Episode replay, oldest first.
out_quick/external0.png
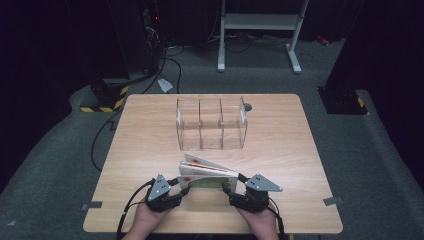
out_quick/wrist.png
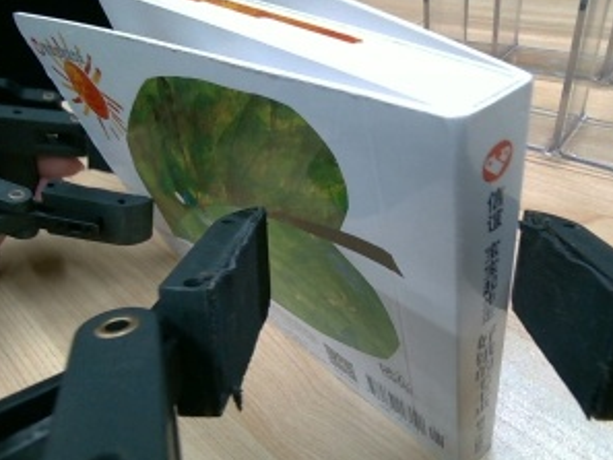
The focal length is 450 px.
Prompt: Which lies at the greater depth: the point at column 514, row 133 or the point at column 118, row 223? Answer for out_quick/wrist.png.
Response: point at column 118, row 223

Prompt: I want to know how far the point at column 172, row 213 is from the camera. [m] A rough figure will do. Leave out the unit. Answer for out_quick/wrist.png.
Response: 0.21

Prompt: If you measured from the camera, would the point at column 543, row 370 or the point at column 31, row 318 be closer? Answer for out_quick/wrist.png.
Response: point at column 543, row 370

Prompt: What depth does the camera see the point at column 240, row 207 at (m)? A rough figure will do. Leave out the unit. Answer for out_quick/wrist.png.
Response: 0.14

